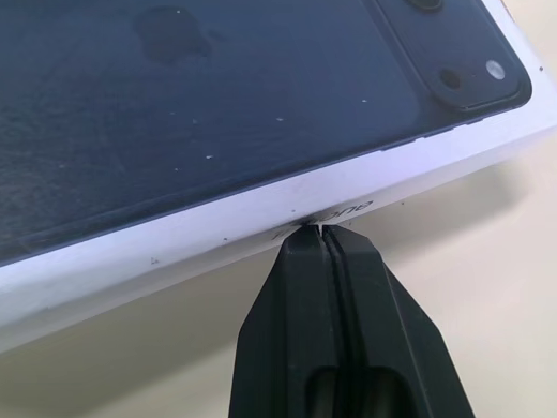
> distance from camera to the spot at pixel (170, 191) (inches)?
3.1
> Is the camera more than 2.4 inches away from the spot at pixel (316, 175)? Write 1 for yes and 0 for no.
1
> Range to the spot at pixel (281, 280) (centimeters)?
7.1
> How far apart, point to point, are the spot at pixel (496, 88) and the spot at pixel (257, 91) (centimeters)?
7.2
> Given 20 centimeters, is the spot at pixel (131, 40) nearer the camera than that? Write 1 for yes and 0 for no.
1
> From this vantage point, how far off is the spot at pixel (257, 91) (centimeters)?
9.1
